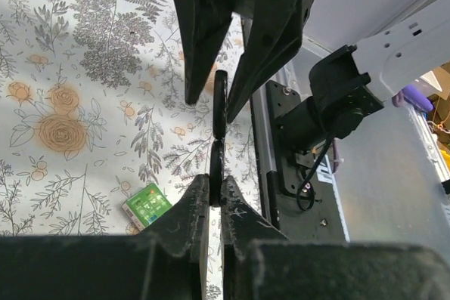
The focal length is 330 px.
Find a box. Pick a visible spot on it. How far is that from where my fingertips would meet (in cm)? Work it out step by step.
Where the fingertips would meet: pixel (213, 182), depth ≈ 14.9 cm
Box: pixel (147, 205), depth ≈ 30.0 cm
Ahead = object depth − fingertip depth = 30.0 − 14.9 = 15.1 cm
Right of the fingertips ≈ -6.4 cm
Down from the fingertips ≈ 4.0 cm
Total distance = √(ahead² + right² + down²) = √(15.1² + (-6.4)² + 4.0²) = 16.9 cm
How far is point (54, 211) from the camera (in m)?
0.27
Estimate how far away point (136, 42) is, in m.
0.42
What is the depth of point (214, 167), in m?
0.14
